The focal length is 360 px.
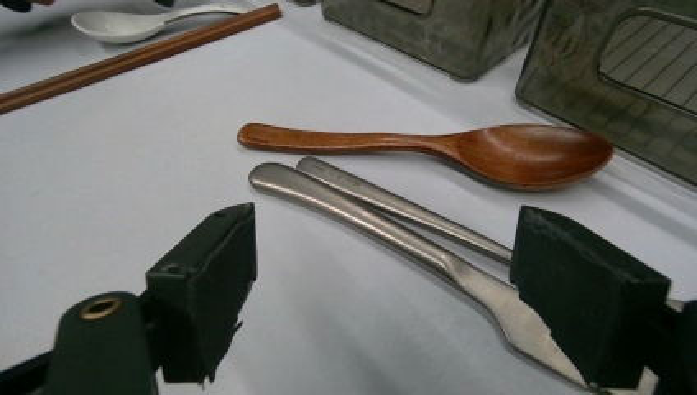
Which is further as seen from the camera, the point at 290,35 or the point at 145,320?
the point at 290,35

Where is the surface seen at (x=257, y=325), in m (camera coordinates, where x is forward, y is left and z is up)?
(0.137, 0.035, -0.049)

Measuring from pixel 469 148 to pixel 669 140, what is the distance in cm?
8.5

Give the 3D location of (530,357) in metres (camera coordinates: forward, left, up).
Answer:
(0.121, -0.062, -0.054)

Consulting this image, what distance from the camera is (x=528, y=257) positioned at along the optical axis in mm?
89

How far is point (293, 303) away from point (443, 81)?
164 millimetres

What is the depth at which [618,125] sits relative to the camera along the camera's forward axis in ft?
0.55

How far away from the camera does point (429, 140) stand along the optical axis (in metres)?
0.18

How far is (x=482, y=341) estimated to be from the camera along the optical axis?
0.414ft

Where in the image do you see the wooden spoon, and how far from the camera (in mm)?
[461,148], 172 mm

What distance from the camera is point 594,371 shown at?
69mm

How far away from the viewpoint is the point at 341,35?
273mm

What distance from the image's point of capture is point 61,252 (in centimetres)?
16.7

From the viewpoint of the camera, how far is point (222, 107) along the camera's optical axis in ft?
0.75

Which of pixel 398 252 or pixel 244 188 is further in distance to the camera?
pixel 244 188

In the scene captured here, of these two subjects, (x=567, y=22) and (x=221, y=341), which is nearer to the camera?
(x=221, y=341)

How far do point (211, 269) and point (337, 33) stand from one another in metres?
0.25

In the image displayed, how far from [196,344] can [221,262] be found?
0.053 ft
